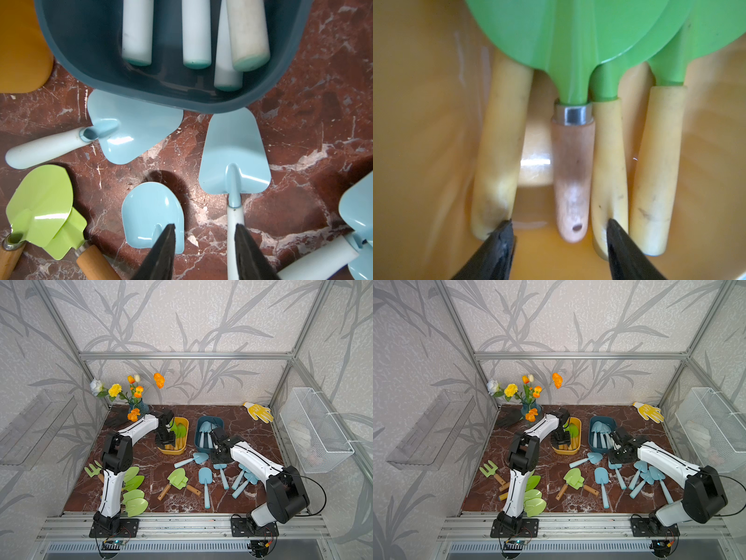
Query: Do the fingers need to come up or go down in the wrist cam's view to aim at the blue box at x=155, y=95?
Result: up
Query: How far ahead of your fingertips is the blue shovel at x=234, y=149, counting only the way the gripper faces? [metres]
Result: 0.076
Query: Which side of the fingers is the blue shovel at x=234, y=149 on, and how far over? [metres]
Result: 0.029 right
